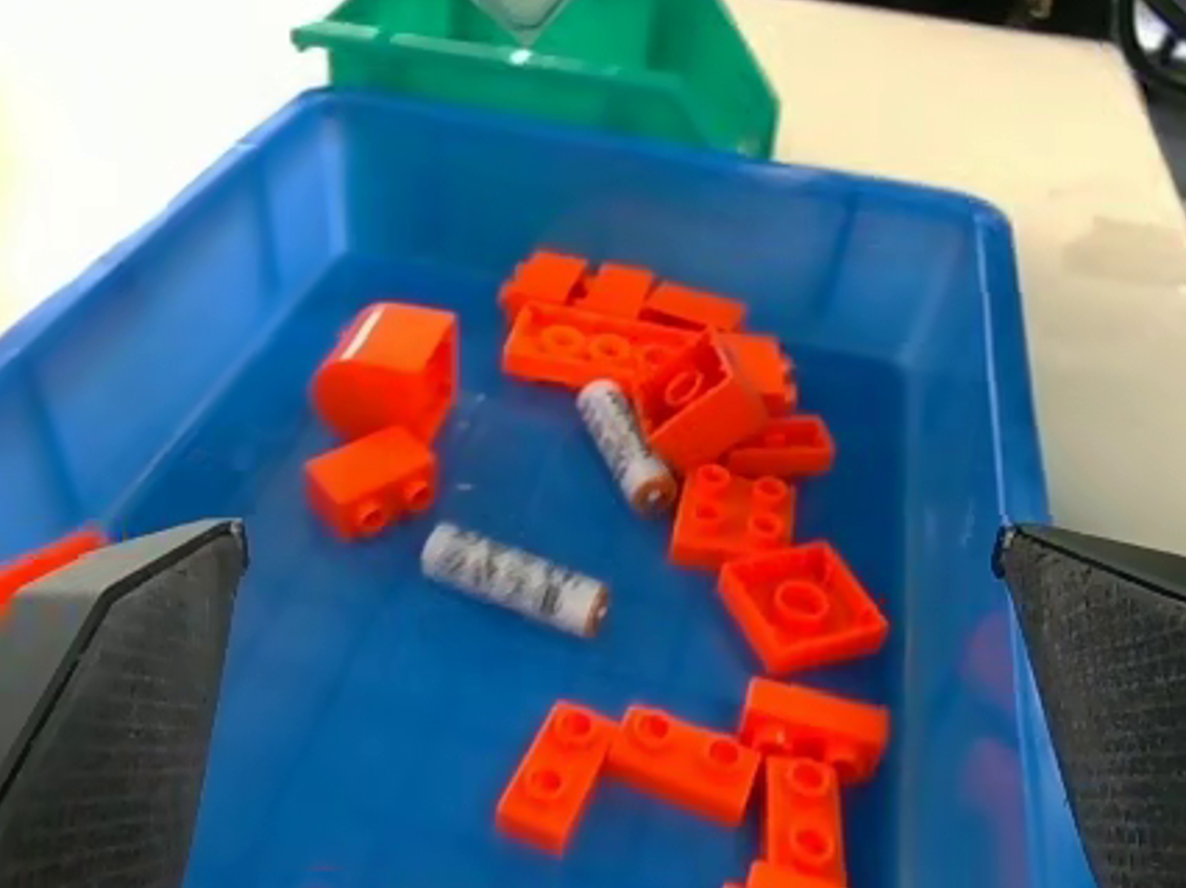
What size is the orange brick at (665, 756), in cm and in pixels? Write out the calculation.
Real size ≈ 3.0 cm
Edges: (614, 738), (749, 788)
Apparent size = sqrt((749 - 614)^2 + (788 - 738)^2) = 144 px
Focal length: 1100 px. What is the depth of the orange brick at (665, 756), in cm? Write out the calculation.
Depth = focal length * real size / apparent size = 1100 * 3.0 / 144 = 22.9 cm
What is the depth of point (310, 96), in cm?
36.6
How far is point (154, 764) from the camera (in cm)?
7.7
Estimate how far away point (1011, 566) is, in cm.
10.0
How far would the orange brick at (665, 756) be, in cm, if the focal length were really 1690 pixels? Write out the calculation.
Depth = focal length * real size / apparent size = 1690 * 3.0 / 144 = 35.2 cm
